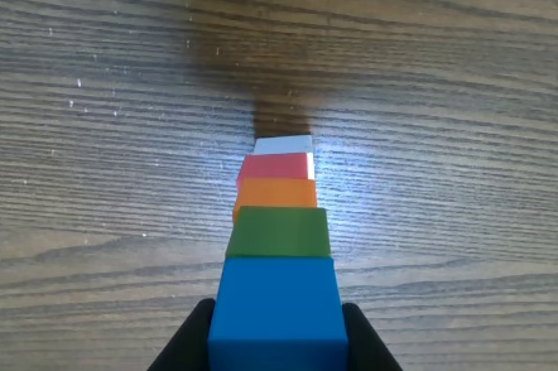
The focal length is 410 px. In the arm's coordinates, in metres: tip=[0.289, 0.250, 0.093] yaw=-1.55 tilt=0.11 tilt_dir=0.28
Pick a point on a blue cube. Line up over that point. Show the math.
Blue cube: pixel (277, 321)
Where the gripper would land: (283, 325)
Offset right in the picture ≈ -0.001 m
Offset up in the picture ≈ 0.013 m
Picture right, in the arm's axes = (cos(yaw), sin(yaw)) = (cos(-1.55), sin(-1.55)) = (0.021, -1.000)
Picture up, in the arm's axes = (-sin(yaw), cos(yaw)) = (1.000, 0.021)
Move = offset right × picture right + offset up × picture up = -0.001 × (0.021, -1.000) + 0.013 × (1.000, 0.021) = (0.013, 0.001) m
Target = tip + move = (0.289, 0.250) + (0.013, 0.001) = (0.302, 0.251) m
Distance to move = √(0.013² + 0.001²) = 0.013 m
Lined up before the move (within 0.02 m)? 0.013 < 0.02, so yes
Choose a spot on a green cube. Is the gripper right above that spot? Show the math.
Green cube: pixel (278, 231)
Where the gripper would land: (283, 325)
Offset right in the picture ≈ -0.002 m
Offset up in the picture ≈ 0.017 m
Picture right, in the arm's axes = (cos(yaw), sin(yaw)) = (cos(-1.55), sin(-1.55)) = (0.021, -1.000)
Picture up, in the arm's axes = (-sin(yaw), cos(yaw)) = (1.000, 0.021)
Move = offset right × picture right + offset up × picture up = -0.002 × (0.021, -1.000) + 0.017 × (1.000, 0.021) = (0.017, 0.002) m
Target = tip + move = (0.289, 0.250) + (0.017, 0.002) = (0.306, 0.252) m
Distance to move = √(0.017² + 0.002²) = 0.017 m
Lined up (within 0.02 m)? 0.017 < 0.02, so yes
